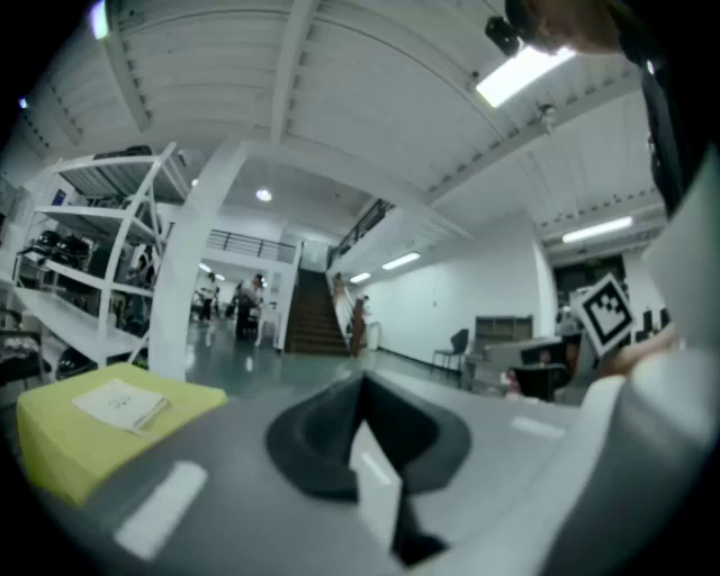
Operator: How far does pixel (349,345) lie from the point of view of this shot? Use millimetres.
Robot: The depth is 3753 millimetres.
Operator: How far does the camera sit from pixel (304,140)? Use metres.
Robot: 1.434 metres.
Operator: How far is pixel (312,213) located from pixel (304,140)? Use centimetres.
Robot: It's about 569.8 centimetres.
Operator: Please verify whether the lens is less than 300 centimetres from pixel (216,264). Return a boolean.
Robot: False
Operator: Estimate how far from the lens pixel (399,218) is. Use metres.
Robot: Close to 2.734 metres.
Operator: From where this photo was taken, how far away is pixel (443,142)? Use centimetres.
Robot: The depth is 132.6 centimetres.
